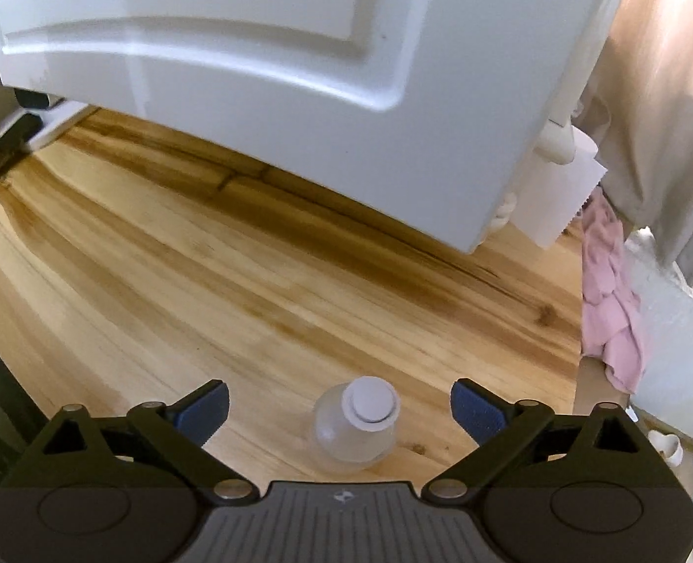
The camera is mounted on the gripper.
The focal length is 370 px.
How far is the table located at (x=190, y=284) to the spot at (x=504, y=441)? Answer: about 24.1 cm
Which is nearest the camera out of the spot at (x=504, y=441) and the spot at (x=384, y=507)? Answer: the spot at (x=384, y=507)
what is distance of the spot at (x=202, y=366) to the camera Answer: about 22.1 cm
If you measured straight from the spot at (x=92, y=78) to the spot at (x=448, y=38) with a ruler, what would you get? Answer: about 15.7 cm
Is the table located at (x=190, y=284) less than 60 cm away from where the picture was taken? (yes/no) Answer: yes
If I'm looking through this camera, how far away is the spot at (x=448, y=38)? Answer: about 6.5 cm
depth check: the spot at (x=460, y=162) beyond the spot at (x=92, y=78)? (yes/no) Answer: no
